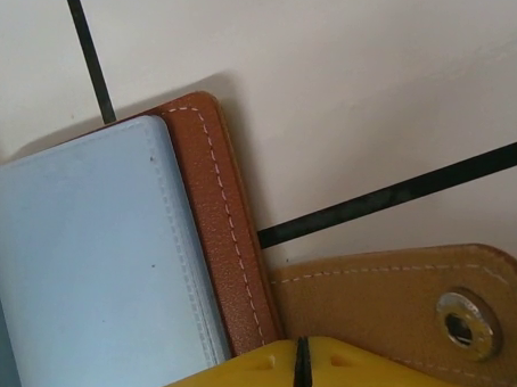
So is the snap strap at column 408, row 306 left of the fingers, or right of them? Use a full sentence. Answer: From the hand's current position, the snap strap at column 408, row 306 is to the right.
